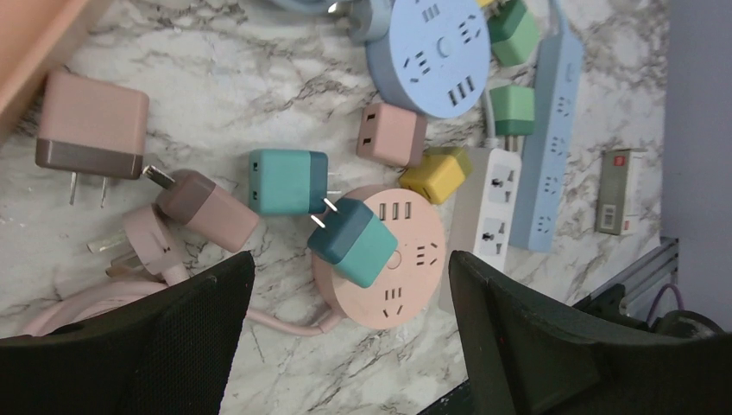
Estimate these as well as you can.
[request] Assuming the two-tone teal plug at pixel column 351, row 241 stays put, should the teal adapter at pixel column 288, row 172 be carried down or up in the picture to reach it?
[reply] down
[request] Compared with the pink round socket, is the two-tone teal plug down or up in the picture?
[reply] up
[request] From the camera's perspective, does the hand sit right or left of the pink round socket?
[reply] left
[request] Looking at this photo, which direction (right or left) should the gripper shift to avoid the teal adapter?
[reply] right
